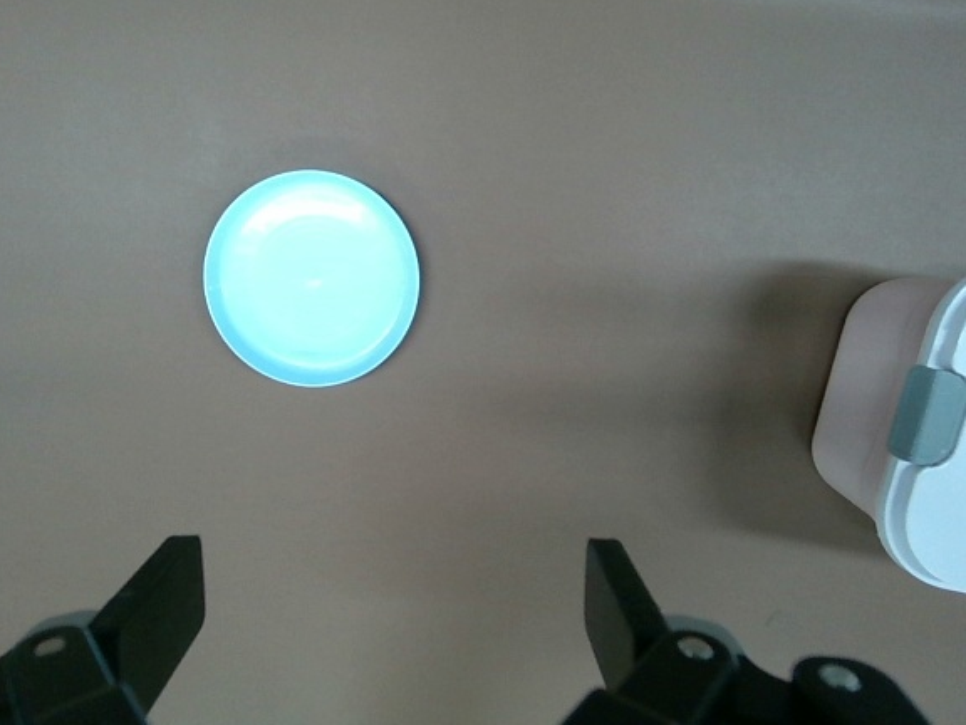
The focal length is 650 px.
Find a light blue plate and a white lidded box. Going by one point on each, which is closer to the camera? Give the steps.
Light blue plate: pixel (311, 277), depth ≈ 56.7 cm
White lidded box: pixel (923, 423), depth ≈ 42.9 cm
Comparison: 42.9 < 56.7
Closer to the camera: white lidded box
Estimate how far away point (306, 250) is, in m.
0.564
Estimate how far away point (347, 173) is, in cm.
56.2
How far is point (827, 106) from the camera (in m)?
0.552
